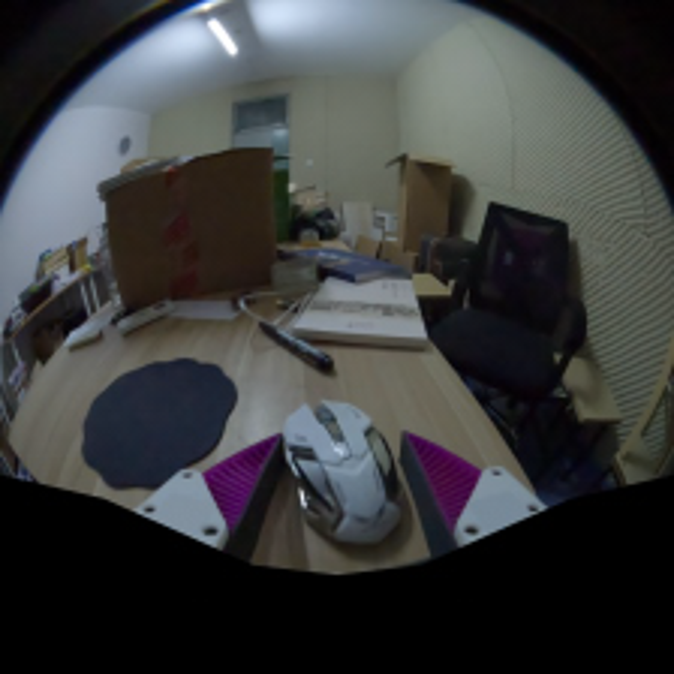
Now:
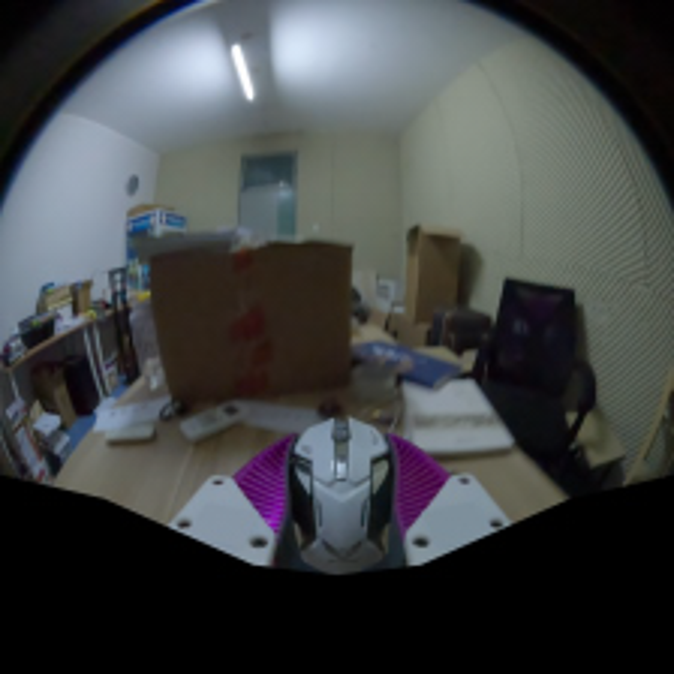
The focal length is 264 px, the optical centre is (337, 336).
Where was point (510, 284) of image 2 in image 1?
[494, 208]
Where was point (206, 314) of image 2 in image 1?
[145, 226]
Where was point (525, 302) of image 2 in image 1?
[511, 229]
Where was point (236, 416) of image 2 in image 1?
[162, 310]
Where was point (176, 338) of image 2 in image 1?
[124, 252]
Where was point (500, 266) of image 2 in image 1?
[491, 197]
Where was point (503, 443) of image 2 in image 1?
[412, 336]
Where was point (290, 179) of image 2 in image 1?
[284, 119]
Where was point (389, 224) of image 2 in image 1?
[386, 158]
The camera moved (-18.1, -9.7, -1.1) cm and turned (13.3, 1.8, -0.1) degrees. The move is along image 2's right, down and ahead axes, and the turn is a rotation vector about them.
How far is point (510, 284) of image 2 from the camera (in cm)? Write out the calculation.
In image 1: (494, 208)
Lens distortion: too large to triangulate
Depth ≈ 116.2 cm
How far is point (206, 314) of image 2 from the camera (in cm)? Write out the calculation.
In image 1: (145, 226)
Lens distortion: too large to triangulate
Depth ≈ 45.9 cm
